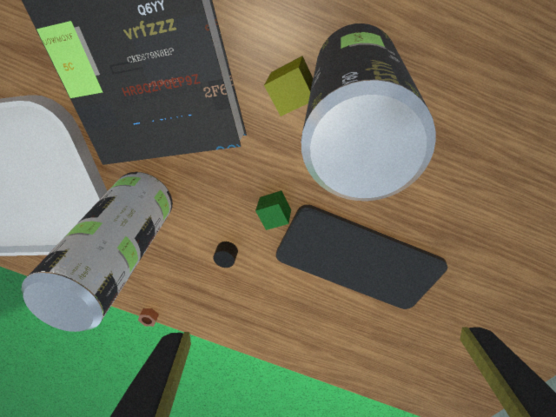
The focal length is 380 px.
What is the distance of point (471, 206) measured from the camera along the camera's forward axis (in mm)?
312

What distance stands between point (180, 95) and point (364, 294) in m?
0.245

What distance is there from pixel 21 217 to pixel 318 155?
14.03 inches

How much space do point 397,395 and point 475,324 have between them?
5.93 inches

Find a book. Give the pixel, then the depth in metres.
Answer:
[142,75], 0.264 metres

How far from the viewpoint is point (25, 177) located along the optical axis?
353mm

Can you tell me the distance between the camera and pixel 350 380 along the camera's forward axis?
1.531 feet

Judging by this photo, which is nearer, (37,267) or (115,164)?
(37,267)

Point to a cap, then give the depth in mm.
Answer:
(225, 254), 358 mm

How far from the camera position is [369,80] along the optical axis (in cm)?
14.2

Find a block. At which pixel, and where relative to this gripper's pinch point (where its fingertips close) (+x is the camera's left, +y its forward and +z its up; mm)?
[289,86], offset (4, 147, 110)

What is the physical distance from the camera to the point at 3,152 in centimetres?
34.1

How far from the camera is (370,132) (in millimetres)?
149

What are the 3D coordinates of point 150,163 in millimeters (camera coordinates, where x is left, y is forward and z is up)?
(110, 330, 39)

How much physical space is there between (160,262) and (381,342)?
0.253m

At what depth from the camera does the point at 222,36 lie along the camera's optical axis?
264 mm

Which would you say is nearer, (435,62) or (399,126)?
(399,126)

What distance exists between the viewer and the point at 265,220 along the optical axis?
1.054 ft

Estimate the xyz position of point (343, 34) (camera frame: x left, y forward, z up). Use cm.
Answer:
(-3.9, 22.6, 10.2)

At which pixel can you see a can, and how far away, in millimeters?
[365, 118], 146 millimeters

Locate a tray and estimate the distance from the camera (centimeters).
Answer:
(3, 171), 35.3 centimeters

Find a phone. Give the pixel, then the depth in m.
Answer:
(359, 257), 0.347 m

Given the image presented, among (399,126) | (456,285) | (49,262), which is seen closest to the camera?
(399,126)
